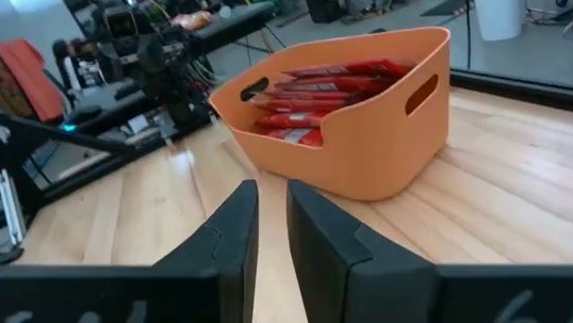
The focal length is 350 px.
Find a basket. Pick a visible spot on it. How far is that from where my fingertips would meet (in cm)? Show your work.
Where the fingertips would meet: pixel (276, 192), depth ≈ 10.9 cm
Basket: pixel (386, 134), depth ≈ 29.5 cm
Ahead = object depth - fingertip depth = 29.5 - 10.9 = 18.6 cm
Right of the fingertips ≈ 11.2 cm
Down from the fingertips ≈ -1.7 cm
Total distance = sqrt(ahead^2 + right^2 + down^2) = sqrt(18.6^2 + 11.2^2 + (-1.7)^2) = 21.8 cm
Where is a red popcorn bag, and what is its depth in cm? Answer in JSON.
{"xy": [293, 119], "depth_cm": 42.9}
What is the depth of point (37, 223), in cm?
65.1
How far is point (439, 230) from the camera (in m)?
0.29
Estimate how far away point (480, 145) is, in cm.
35.3
